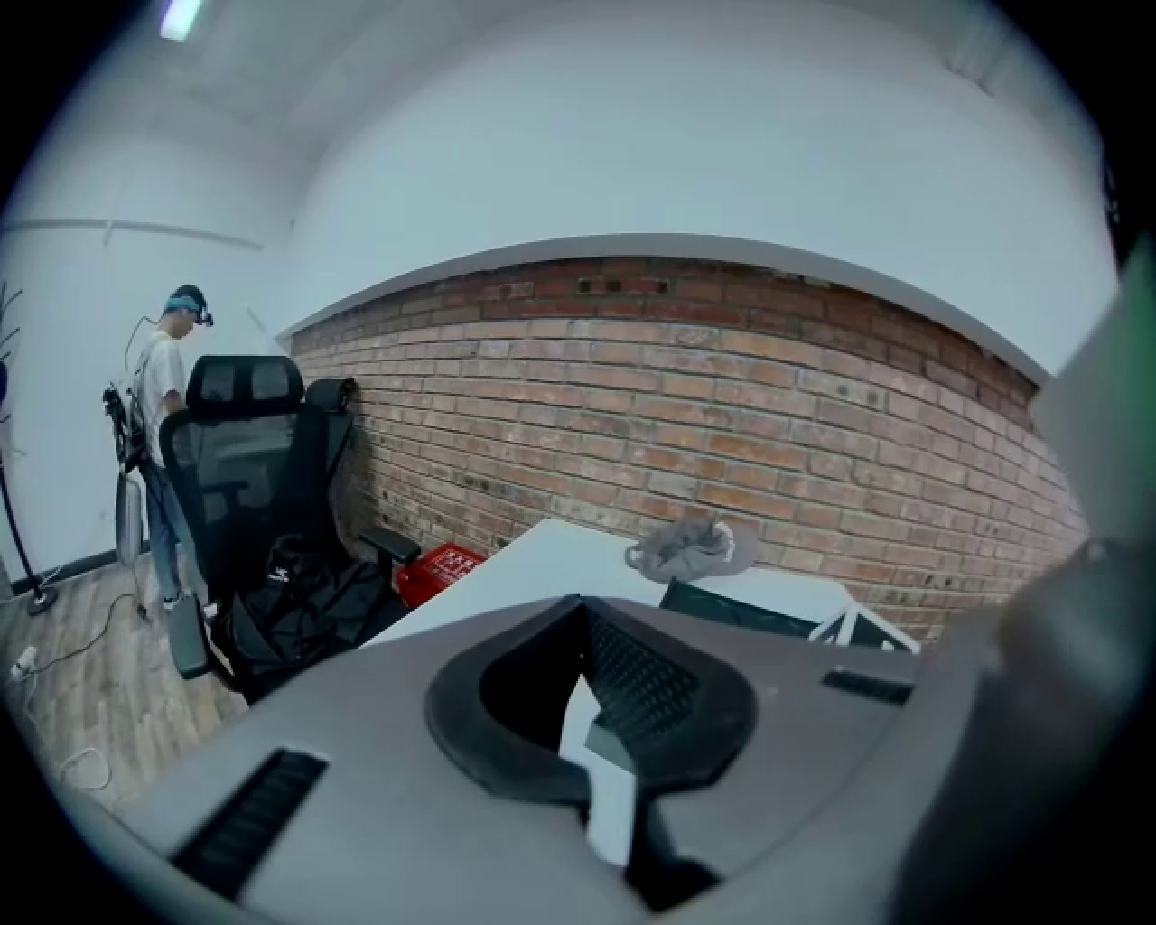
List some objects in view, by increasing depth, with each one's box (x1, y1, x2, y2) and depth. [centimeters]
- gray cloth: [625, 517, 759, 584]; 49.4 cm
- red box: [397, 544, 486, 609]; 78.2 cm
- black mesh office chair: [305, 378, 356, 481]; 93.6 cm

